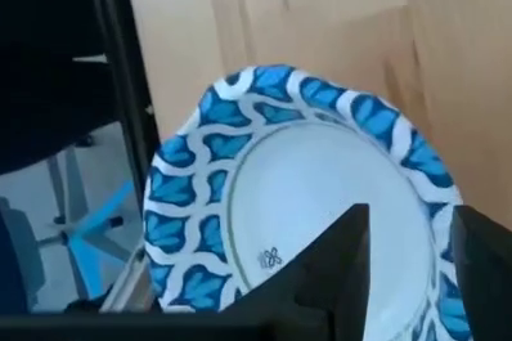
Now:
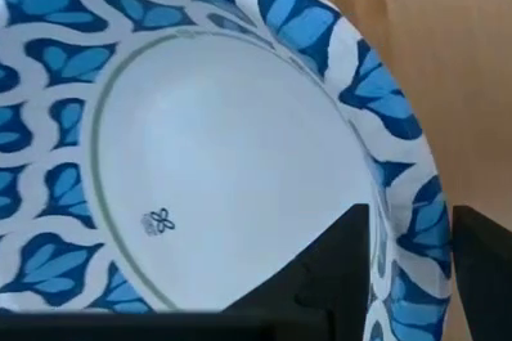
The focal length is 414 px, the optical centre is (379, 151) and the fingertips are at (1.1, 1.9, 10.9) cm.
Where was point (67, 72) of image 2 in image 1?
[221, 153]
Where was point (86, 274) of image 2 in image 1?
[221, 296]
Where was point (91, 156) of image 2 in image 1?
[227, 209]
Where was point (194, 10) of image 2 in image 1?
[307, 112]
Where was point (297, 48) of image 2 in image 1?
[374, 134]
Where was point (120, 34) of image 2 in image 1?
[256, 127]
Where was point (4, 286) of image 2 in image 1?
[173, 300]
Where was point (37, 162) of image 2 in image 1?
[196, 214]
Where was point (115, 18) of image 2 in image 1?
[256, 118]
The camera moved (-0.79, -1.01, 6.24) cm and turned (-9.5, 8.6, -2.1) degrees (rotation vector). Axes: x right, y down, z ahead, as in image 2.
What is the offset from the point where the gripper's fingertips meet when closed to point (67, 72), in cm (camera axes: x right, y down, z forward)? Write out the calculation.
Match in image 1: (221, 153)
Lens distortion: small
Corrected for the turn = (221, 153) rotated by (9.5, -8.6, 2.1) degrees = (143, 74)
Disparity in x = 143 − 67 = 76 px
Pixels from centre = 143 − 379 = -236 px
Depth = (focal length × move right − pixels from centre × move ahead) / disparity = (414 × (-0.79) − (-236) × 6.24) / 76 = (-327.06 − (-1472.64)) / 76 = 1145.58 / 76 = 15.1 cm
Right of the camera ≈ -11.6 cm
Down from the camera ≈ -2.9 cm
From the fingertips = (right, down, depth) − fingertips = (-11.6, -2.9, 15.1) − (1.1, 1.9, 10.9) = (-12.7, -4.8, 4.2) cm
Would closing now pinch that exact spot? no
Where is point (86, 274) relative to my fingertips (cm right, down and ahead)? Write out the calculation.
Match in image 1: (221, 296)
Lens distortion: small
Corrected for the turn = (221, 296) rotated by (9.5, -8.6, 2.1) degrees = (149, 223)
Disparity in x = 149 − 86 = 63 px
Pixels from centre = 149 − 379 = -230 px
Depth = (focal length × move right − pixels from centre × move ahead) / disparity = (414 × (-0.79) − (-230) × 6.24) / 63 = (-327.06 − (-1435.2)) / 63 = 1108.14 / 63 = 17.6 cm
Right of the camera ≈ -12.7 cm
Down from the camera ≈ 5.3 cm
From the fingertips = (right, down, depth) − fingertips = (-12.7, 5.3, 17.6) − (1.1, 1.9, 10.9) = (-13.8, 3.4, 6.7) cm
Would closing now pinch that exact spot? no
